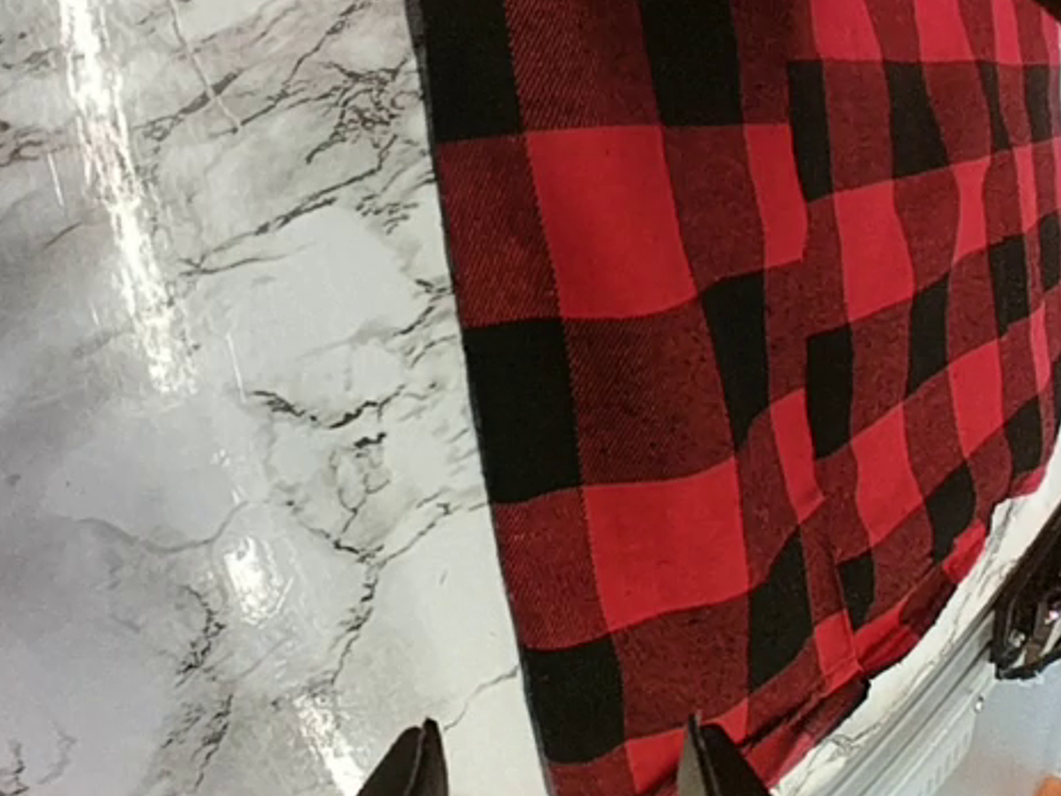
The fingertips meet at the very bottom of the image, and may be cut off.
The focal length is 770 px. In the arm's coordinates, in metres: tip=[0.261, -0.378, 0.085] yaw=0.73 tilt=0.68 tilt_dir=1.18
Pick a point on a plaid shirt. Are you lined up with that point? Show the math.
Plaid shirt: at (748, 129)
Spot straight below the gripper: (351, 574)
Error right in the picture ≈ 0.107 m
Error up in the picture ≈ 0.097 m
Picture right, in the arm's axes = (cos(yaw), sin(yaw)) = (cos(0.73), sin(0.73)) = (0.745, 0.667)
Picture up, in the arm's axes = (-sin(yaw), cos(yaw)) = (-0.667, 0.745)
Move = error right × picture right + error up × picture up = 0.107 × (0.745, 0.667) + 0.097 × (-0.667, 0.745) = (0.015, 0.144) m
New position = tip + move = (0.261, -0.378) + (0.015, 0.144) = (0.276, -0.234) m
Distance to move = √(0.015² + 0.144²) = 0.145 m
Lined up (within 0.02 m)? 0.145 ≥ 0.02, so no
